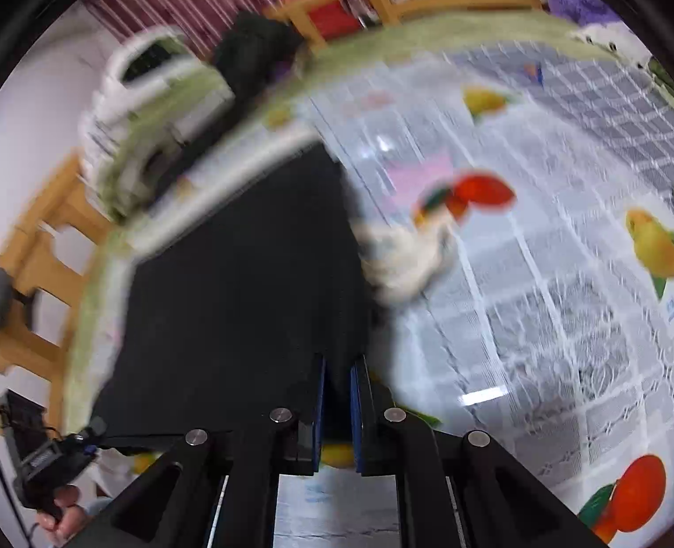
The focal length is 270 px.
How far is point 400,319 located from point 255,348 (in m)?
0.09

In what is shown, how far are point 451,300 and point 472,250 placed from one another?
3.8cm

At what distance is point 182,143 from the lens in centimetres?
53.8

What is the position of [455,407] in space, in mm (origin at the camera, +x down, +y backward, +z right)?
(68, -119, 61)

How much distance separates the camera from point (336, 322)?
13.0 centimetres

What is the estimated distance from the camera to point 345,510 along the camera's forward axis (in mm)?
107

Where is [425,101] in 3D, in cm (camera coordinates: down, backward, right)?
(-21.6, -27.8, 10.8)

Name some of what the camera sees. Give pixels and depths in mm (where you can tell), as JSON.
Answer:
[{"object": "dark garment", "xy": [248, 300]}, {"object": "cream drawstring", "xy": [403, 260], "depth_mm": 176}]

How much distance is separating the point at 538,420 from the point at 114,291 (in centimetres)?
70.2

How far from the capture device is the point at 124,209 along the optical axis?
66.6cm

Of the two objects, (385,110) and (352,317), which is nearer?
(352,317)

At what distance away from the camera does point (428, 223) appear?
185mm

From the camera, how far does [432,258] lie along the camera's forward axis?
16.5 centimetres

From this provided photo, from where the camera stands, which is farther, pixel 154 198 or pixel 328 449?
pixel 154 198

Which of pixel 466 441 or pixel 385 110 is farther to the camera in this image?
pixel 385 110

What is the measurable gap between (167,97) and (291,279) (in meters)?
0.64

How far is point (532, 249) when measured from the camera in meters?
0.14

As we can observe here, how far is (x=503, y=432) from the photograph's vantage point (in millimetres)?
100
